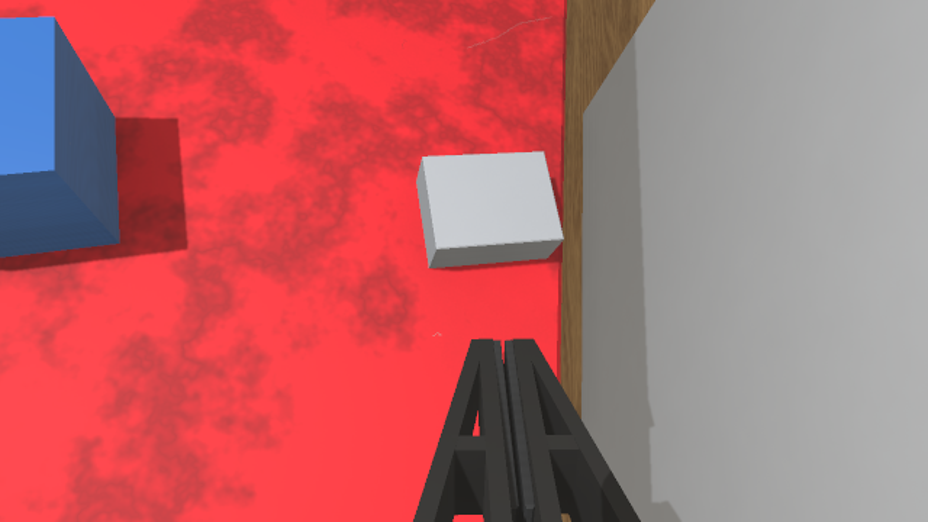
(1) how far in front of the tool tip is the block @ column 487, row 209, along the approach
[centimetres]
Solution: 8.3 cm
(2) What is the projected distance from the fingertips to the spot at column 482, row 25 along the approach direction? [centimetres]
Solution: 16.8 cm
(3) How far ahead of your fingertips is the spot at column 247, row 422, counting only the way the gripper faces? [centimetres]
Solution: 3.4 cm
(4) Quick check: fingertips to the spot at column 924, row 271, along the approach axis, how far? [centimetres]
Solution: 23.9 cm
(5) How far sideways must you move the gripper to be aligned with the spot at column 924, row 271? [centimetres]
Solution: 30.6 cm to the right
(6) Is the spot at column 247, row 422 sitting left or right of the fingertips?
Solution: left
